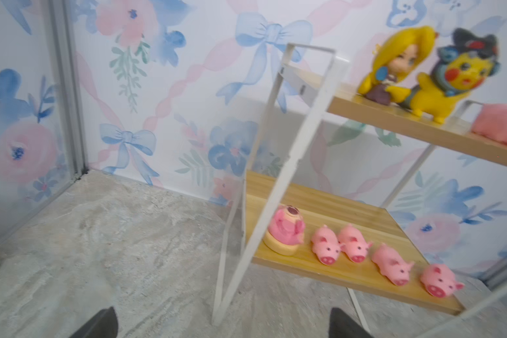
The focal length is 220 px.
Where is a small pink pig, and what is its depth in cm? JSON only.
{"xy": [438, 278], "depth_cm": 27.5}
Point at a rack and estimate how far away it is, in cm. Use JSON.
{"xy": [324, 208], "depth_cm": 37.7}
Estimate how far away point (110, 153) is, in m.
0.566
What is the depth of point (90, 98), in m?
0.500
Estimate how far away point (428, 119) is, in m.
0.194
